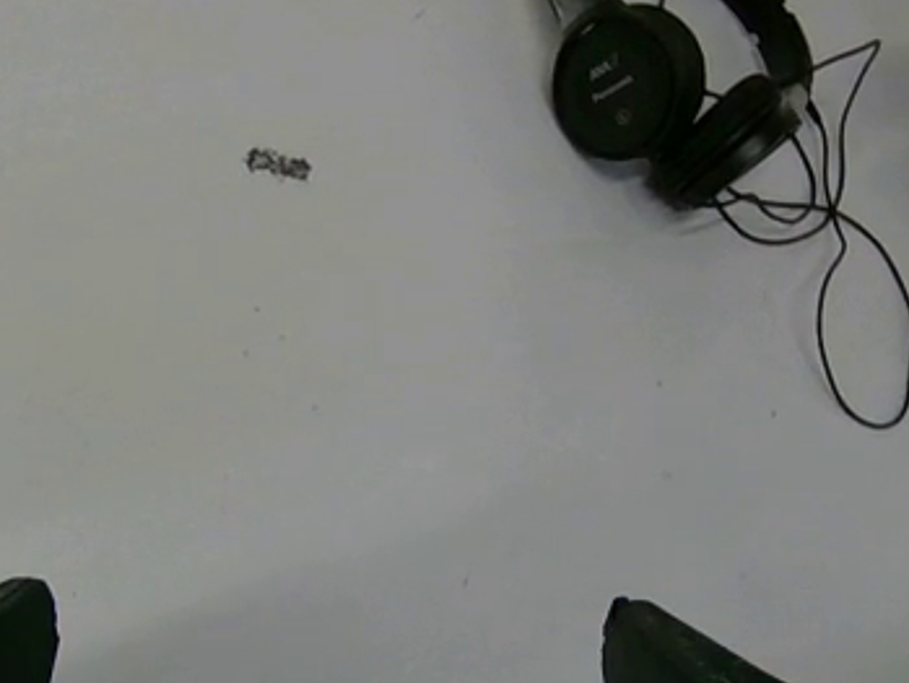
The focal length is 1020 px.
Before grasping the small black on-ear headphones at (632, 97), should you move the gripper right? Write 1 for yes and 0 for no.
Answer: 1
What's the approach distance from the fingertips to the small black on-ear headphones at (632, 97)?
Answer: 14.0 in
